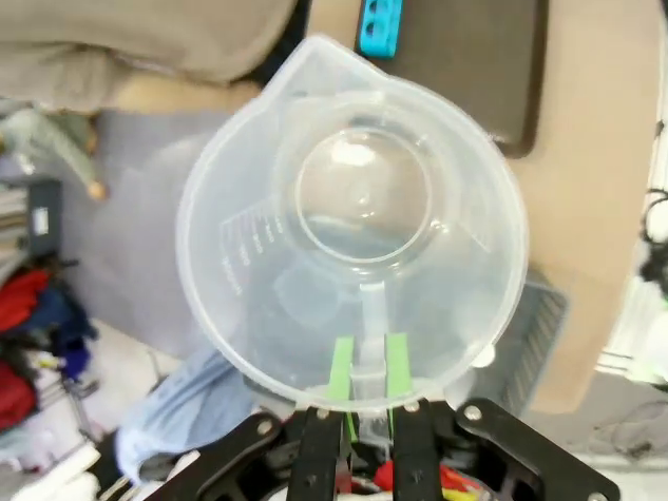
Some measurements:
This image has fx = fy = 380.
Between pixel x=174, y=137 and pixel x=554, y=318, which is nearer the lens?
pixel x=554, y=318

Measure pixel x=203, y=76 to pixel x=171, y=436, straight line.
about 1.250 m

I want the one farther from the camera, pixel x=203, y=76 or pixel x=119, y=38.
pixel x=203, y=76

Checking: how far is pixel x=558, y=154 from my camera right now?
about 0.496 m

